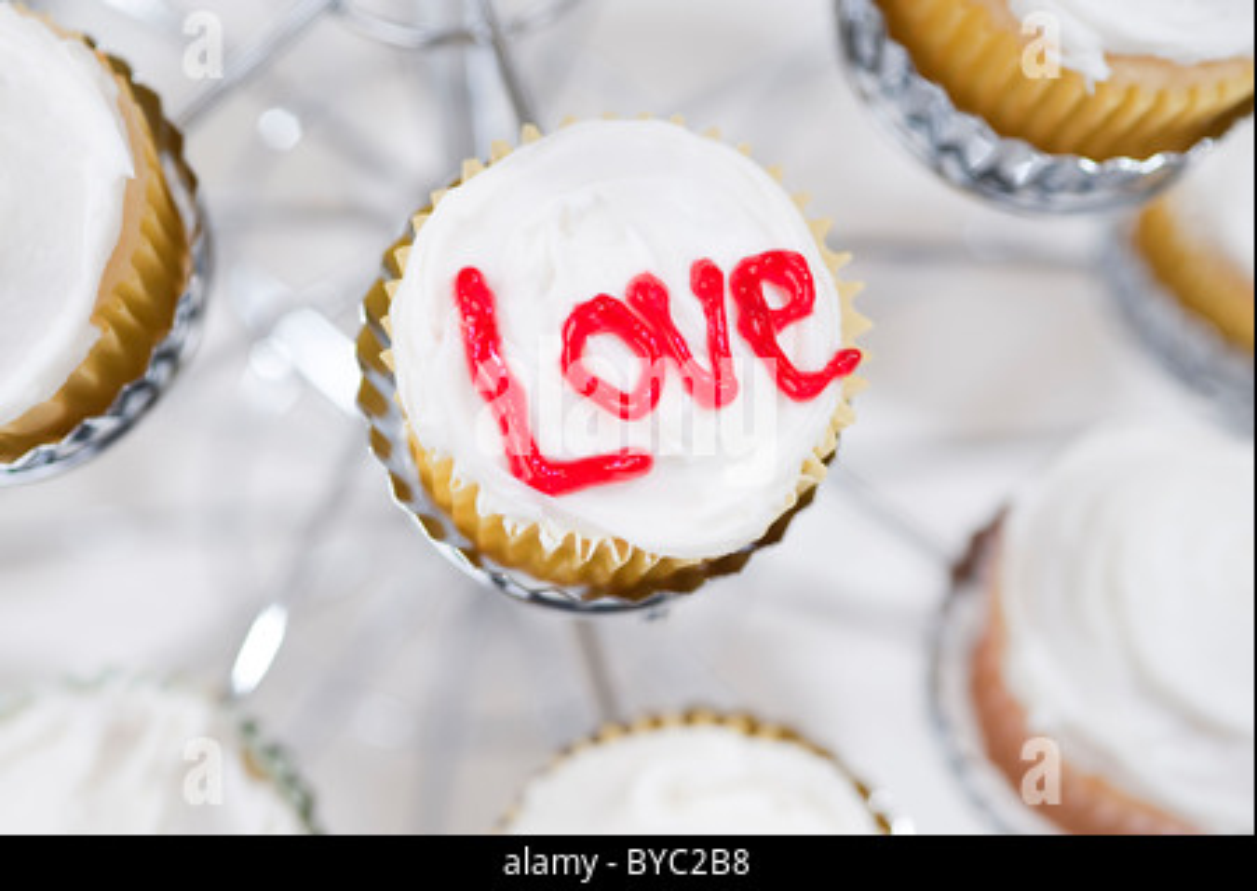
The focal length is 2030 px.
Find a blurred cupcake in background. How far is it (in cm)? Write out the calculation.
Position in the image: (696, 783)
Edges: (529, 783), (864, 786)
Size in pixels = √((864 − 529)² + (786 − 783)²) = 335 px
Physical size ≈ 5.9 cm
Distance = focal length × physical size ÷ size in pixels = 2030 × 5.9 ÷ 335 = 35.8 cm
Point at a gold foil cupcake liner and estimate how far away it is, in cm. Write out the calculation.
Position in the image: (526, 546)
Edges: (375, 439), (783, 529)
Size in pixels = √((783 − 375)² + (529 − 439)²) = 418 px
Physical size ≈ 6.4 cm
Distance = focal length × physical size ÷ size in pixels = 2030 × 6.4 ÷ 418 = 31.1 cm
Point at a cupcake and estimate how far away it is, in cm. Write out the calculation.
Position in the image: (618, 356)
Edges: (490, 166), (752, 546)
Size in pixels = √((752 − 490)² + (546 − 166)²) = 462 px
Physical size ≈ 6.6 cm
Distance = focal length × physical size ÷ size in pixels = 2030 × 6.6 ÷ 462 = 29.0 cm
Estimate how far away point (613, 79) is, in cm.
47.1
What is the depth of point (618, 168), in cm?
30.0
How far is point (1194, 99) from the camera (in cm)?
33.0
